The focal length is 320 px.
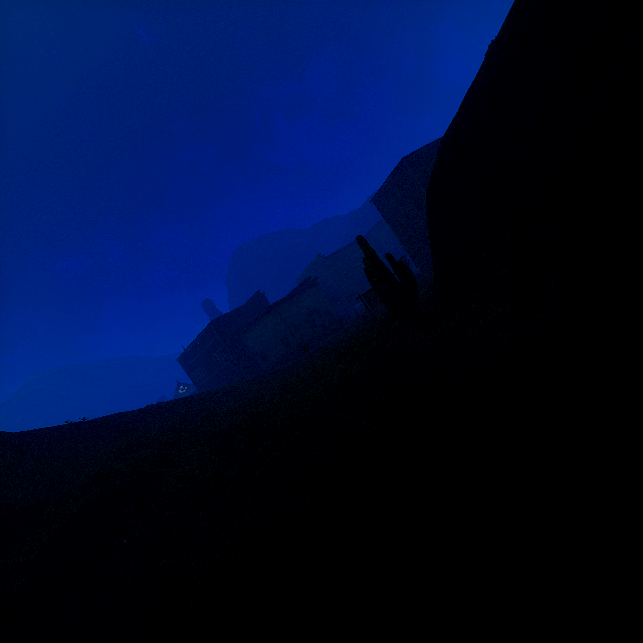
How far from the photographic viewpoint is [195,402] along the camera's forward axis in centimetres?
3031

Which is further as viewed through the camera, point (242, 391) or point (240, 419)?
point (242, 391)

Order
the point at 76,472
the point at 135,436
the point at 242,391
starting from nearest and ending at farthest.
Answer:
the point at 76,472 < the point at 135,436 < the point at 242,391

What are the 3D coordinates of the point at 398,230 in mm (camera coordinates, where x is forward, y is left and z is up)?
(39438, -9428, 11153)

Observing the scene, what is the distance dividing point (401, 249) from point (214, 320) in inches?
1868

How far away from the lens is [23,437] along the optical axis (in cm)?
2177

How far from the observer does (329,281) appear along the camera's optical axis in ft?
205

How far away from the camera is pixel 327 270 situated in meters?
61.1

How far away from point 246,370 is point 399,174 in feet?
109

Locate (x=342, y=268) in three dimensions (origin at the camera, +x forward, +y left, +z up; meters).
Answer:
(60.88, -3.90, 9.99)

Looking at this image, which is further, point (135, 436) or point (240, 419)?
point (135, 436)

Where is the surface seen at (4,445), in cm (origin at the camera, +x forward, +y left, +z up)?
(2016, 1987, -778)

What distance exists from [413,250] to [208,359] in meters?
35.3

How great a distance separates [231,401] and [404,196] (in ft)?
91.3

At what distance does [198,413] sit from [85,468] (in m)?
7.77

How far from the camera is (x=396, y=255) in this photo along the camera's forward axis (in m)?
77.4

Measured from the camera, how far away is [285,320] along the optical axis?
4162 centimetres

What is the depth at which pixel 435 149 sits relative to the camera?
34.0 metres

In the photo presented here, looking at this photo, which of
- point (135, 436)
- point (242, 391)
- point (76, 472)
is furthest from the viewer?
point (242, 391)

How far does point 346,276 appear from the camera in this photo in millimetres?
66750

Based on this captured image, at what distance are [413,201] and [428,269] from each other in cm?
759

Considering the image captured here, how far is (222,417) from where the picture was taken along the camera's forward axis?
23.9 meters
